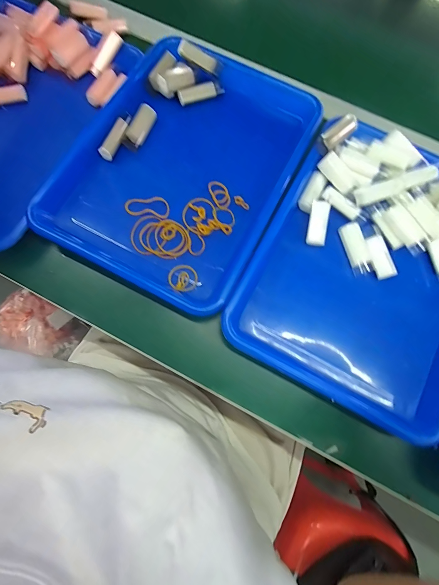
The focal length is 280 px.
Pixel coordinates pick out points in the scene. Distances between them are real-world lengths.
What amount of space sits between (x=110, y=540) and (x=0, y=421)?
0.367ft

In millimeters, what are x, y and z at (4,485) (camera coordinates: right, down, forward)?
(-137, 123, 177)

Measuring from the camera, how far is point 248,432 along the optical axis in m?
0.452

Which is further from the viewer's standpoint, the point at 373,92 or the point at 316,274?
the point at 373,92

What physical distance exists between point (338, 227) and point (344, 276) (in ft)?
0.198

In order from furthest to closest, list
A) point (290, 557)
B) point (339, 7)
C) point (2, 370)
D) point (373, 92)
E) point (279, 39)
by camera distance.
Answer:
point (373, 92), point (279, 39), point (339, 7), point (290, 557), point (2, 370)

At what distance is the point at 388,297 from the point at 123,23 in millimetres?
552

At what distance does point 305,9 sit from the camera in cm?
139.1

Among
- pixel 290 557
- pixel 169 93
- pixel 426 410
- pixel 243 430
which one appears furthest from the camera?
pixel 290 557

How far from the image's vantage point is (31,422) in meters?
0.205

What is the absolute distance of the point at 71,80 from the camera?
0.388 meters

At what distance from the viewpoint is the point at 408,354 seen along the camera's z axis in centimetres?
31.0

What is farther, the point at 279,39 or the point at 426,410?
the point at 279,39

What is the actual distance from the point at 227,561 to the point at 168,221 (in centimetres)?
32.9

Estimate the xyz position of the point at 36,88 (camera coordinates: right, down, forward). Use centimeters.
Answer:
(-25.7, -28.7, 39.0)

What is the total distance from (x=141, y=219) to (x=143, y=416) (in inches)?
8.77

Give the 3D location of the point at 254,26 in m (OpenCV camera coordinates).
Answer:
(0.181, -1.365, 1.425)

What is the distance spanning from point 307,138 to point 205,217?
0.537 feet

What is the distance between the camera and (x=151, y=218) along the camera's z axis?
1.116 ft

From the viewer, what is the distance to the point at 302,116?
37.7 centimetres

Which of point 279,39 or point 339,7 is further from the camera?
point 279,39

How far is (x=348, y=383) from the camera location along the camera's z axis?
0.300 meters

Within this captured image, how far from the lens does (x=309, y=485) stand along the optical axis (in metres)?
0.641
